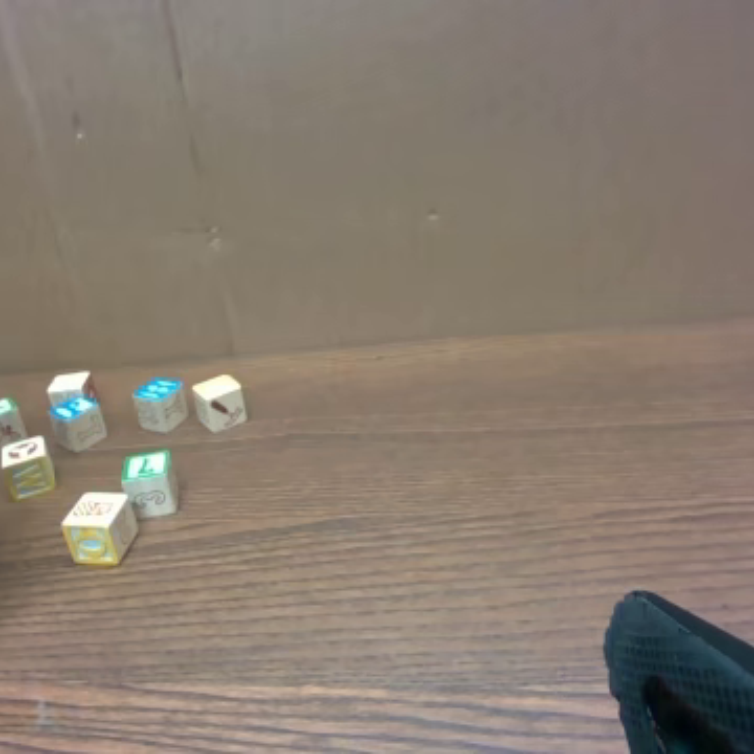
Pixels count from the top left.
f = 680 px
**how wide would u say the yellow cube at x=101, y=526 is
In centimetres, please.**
Maybe 4 cm.

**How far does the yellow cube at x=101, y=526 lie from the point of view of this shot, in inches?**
The depth is 15 in.

